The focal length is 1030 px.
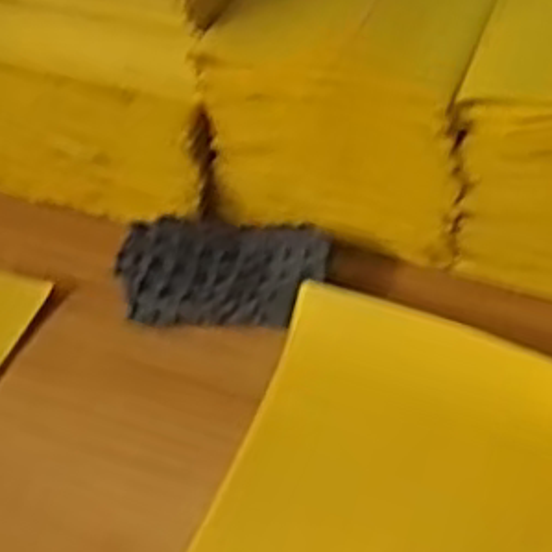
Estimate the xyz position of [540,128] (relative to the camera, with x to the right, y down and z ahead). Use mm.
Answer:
(119, -67, 453)

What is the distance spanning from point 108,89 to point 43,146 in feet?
0.236

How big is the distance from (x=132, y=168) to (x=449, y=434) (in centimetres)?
23.0

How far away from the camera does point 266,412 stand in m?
0.492

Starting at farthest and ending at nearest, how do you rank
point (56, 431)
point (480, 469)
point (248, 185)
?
point (248, 185), point (56, 431), point (480, 469)

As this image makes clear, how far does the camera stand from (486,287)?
0.540m

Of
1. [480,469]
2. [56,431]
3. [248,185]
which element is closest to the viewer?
[480,469]

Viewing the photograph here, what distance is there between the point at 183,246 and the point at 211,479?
4.95 inches

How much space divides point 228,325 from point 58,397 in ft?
0.285

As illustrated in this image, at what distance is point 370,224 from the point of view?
0.545 m

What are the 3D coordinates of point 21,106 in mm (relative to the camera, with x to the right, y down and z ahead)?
(-135, -92, 572)

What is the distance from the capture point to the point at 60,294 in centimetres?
56.3

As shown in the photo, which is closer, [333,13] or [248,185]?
[333,13]

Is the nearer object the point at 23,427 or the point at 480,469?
the point at 480,469

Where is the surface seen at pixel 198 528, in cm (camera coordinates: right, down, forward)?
(-3.2, 10.9, 46.2)

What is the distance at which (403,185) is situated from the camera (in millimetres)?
503

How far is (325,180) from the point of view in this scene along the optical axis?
20.75 inches

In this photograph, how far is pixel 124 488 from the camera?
1.571ft

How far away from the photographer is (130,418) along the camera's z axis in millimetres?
504

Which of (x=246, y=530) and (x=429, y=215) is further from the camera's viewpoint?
(x=429, y=215)

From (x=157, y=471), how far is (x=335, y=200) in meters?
0.161

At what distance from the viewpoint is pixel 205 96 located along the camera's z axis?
52.0 cm

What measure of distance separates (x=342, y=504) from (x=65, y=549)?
119 mm
